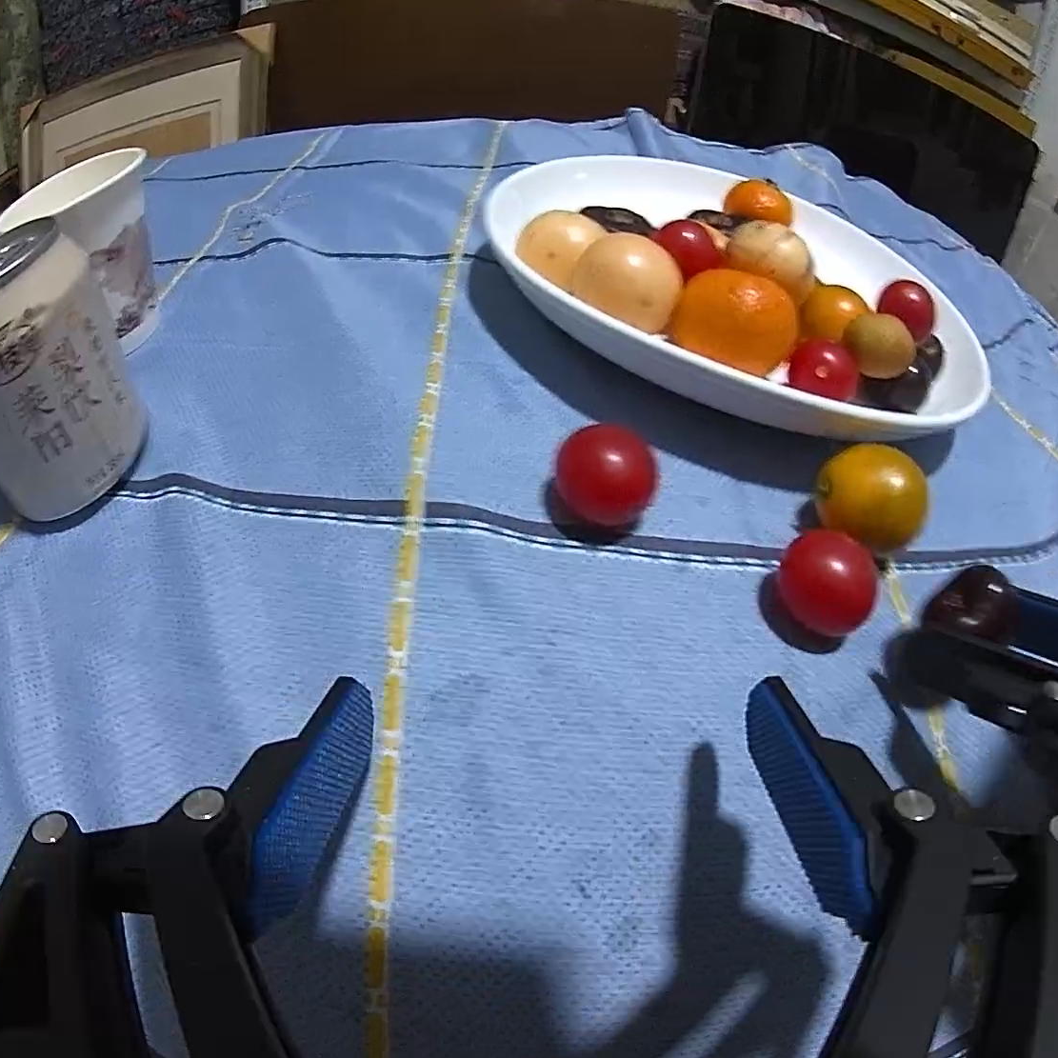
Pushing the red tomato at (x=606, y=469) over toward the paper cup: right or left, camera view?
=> Left.
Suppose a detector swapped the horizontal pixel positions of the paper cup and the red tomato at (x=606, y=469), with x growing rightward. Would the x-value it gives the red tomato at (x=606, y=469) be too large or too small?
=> Too small.
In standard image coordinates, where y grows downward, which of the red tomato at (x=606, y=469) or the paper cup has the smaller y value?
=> The paper cup.
